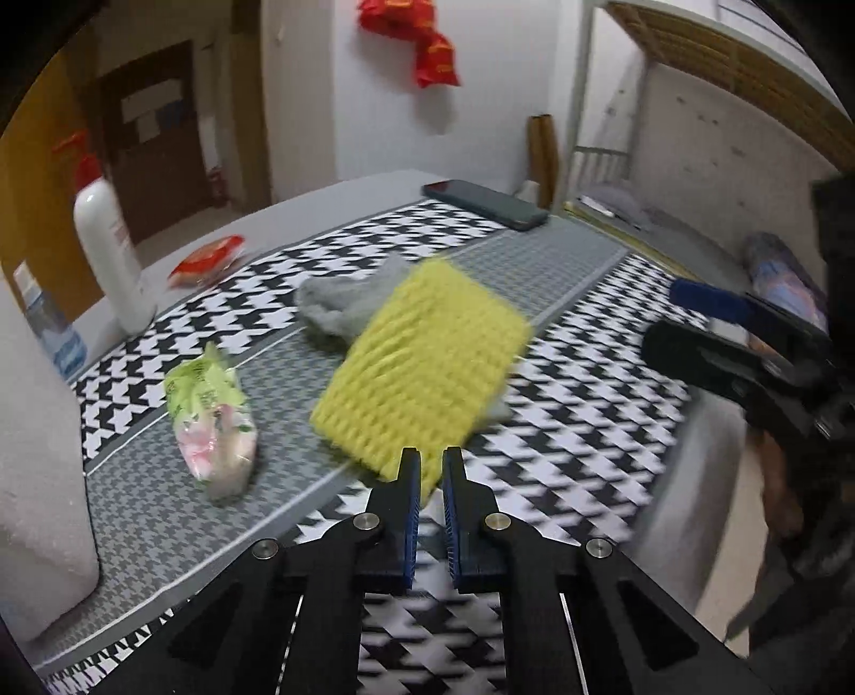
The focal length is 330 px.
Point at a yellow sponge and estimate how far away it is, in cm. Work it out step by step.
Pixel: (434, 355)
Opposite edges: (363, 333), (480, 415)
Size in the image = √((480 − 363)² + (415 − 333)²) = 143 px
Actual size ≈ 6.7 cm
Depth = focal length × actual size ÷ size in the image = 330 × 6.7 ÷ 143 = 15.5 cm
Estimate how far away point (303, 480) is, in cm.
14.4
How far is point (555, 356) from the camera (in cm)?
20.5
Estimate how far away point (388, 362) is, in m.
0.148
